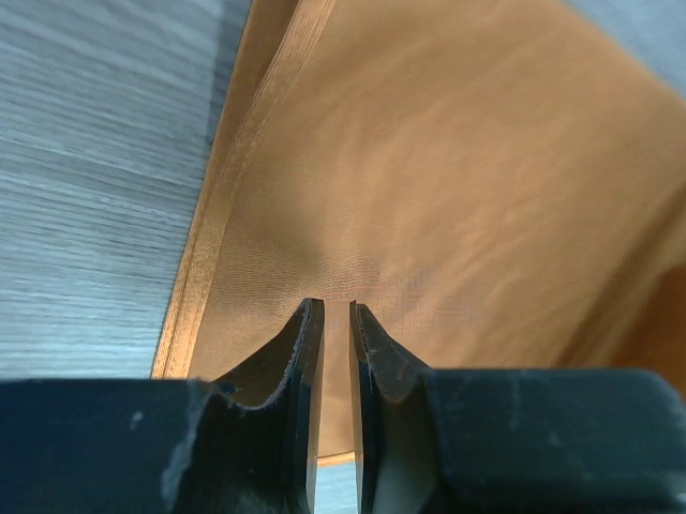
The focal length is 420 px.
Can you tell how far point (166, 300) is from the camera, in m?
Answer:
0.139 m
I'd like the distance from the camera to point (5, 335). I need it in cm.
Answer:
12.0 cm
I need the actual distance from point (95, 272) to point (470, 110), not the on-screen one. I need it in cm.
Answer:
13.8 cm
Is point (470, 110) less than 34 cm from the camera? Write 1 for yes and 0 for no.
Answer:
1
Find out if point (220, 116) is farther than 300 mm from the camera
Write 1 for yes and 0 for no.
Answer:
0
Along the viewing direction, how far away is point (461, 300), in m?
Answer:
0.214 m
